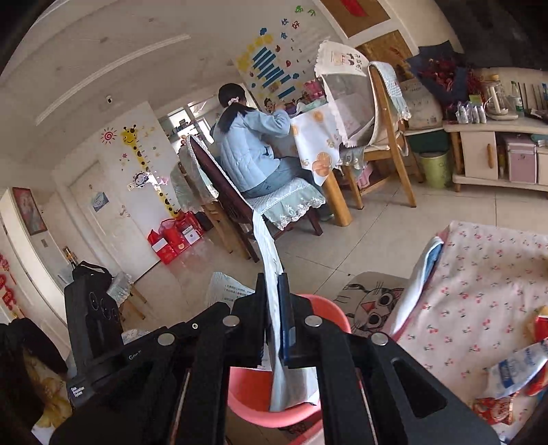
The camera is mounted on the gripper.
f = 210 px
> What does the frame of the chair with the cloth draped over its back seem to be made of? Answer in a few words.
Wood
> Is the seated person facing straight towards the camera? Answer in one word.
No
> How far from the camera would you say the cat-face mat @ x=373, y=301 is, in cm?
roughly 51.5 centimeters
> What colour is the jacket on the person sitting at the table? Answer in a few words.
Light blue
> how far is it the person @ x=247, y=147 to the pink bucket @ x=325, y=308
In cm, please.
roughly 103.3 centimeters
